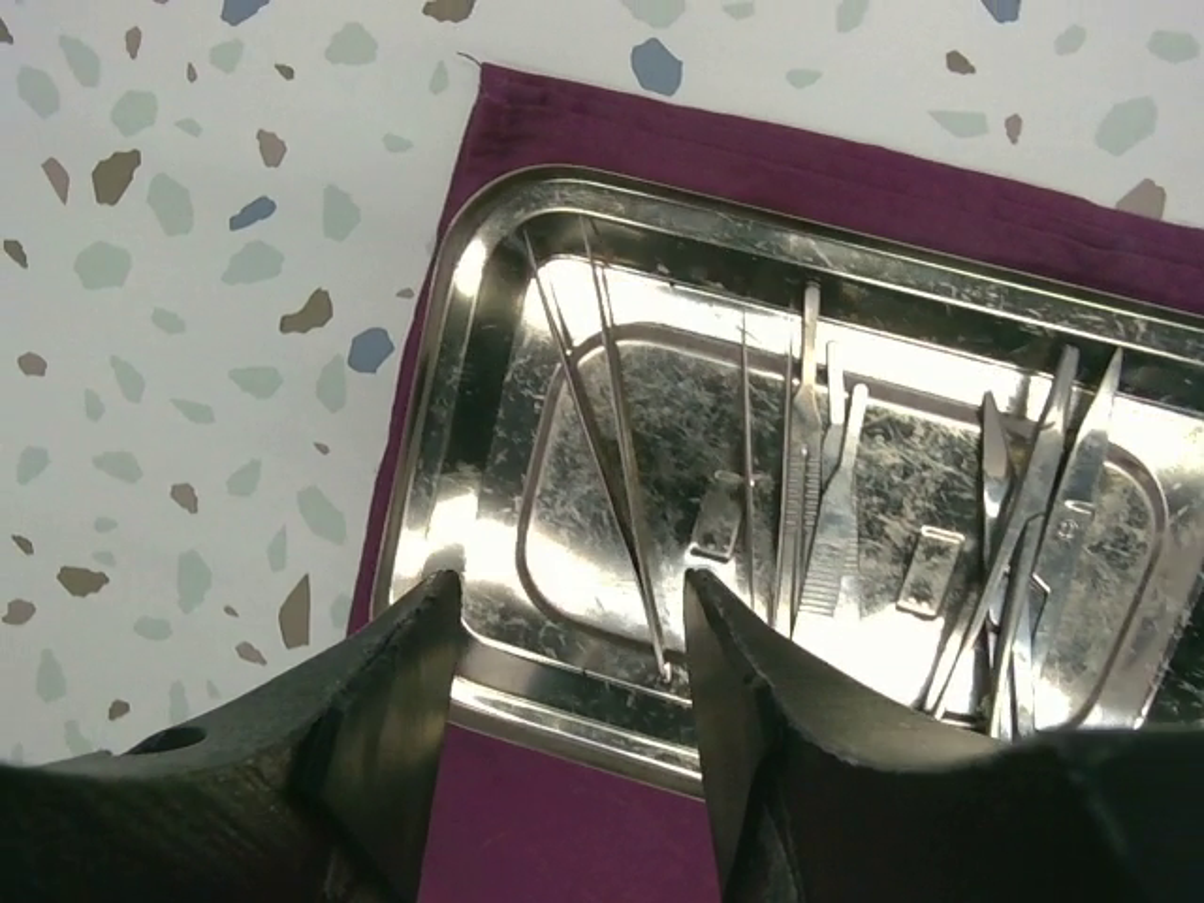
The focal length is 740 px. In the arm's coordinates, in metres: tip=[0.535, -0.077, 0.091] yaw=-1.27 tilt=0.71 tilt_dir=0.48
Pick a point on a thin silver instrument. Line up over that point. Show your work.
Thin silver instrument: pixel (616, 493)
Spot straight below the gripper: (619, 508)
Gap right in the picture: about -0.001 m
Gap up in the picture: about 0.004 m
Picture right, in the arm's axes = (cos(yaw), sin(yaw)) = (cos(-1.27), sin(-1.27)) = (0.296, -0.955)
Picture up, in the arm's axes = (-sin(yaw), cos(yaw)) = (0.955, 0.296)
Move = gap right * picture right + gap up * picture up = -0.001 * (0.296, -0.955) + 0.004 * (0.955, 0.296) = (0.004, 0.002) m
Target = tip + move = (0.535, -0.077) + (0.004, 0.002) = (0.539, -0.075) m
Distance to move = sqrt(0.004^2 + 0.002^2) = 0.004 m
Already lined up (within 0.02 m)? 0.004 < 0.02, so yes
